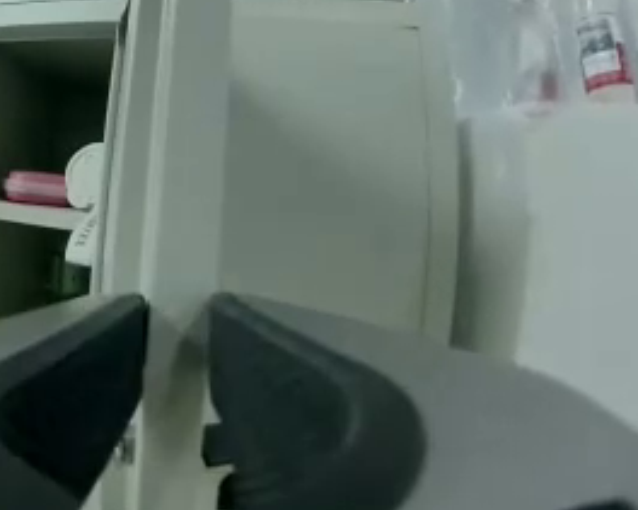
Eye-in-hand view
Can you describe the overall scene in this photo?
A wrist-camera view shows a pale cabinet door filling the middle, with dark gripper fingers in the foreground. On the left, an open compartment holds a few items on a shelf. On the right are a plain white surface and some clear plastic with a red-and-white label.
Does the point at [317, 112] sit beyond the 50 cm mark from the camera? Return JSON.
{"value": false}
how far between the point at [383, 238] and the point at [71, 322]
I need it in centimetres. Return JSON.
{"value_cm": 29.5}
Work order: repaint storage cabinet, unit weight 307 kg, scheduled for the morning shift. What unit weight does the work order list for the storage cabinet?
307 kg
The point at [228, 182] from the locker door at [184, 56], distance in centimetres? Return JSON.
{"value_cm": 22.2}
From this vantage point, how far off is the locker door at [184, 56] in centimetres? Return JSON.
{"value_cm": 9.4}
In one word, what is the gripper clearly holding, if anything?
Nothing
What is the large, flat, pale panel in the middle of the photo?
A cabinet door
